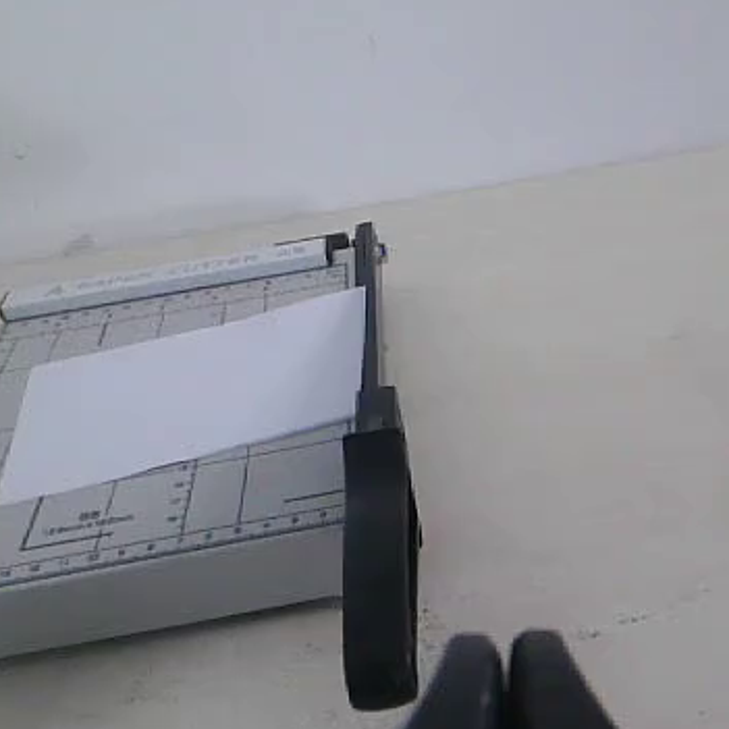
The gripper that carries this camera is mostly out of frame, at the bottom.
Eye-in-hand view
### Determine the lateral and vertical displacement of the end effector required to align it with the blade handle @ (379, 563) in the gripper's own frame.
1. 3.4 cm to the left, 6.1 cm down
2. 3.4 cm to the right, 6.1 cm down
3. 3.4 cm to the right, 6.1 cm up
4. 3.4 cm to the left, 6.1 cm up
1. 3.4 cm to the left, 6.1 cm down

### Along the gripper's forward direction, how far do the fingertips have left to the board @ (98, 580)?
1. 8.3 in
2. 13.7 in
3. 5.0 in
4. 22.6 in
1. 8.3 in

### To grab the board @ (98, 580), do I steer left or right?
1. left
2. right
1. left

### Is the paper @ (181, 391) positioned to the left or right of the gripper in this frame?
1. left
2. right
1. left

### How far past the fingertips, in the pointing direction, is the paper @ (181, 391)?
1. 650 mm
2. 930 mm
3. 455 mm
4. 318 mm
4. 318 mm

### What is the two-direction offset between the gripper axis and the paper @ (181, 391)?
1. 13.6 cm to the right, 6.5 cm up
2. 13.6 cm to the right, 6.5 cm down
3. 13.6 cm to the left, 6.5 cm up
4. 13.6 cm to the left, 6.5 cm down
4. 13.6 cm to the left, 6.5 cm down

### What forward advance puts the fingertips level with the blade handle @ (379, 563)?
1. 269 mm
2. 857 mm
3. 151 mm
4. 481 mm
3. 151 mm

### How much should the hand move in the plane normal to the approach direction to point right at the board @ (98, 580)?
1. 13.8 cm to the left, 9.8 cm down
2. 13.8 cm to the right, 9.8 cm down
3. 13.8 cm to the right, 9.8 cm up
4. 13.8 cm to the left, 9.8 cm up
1. 13.8 cm to the left, 9.8 cm down

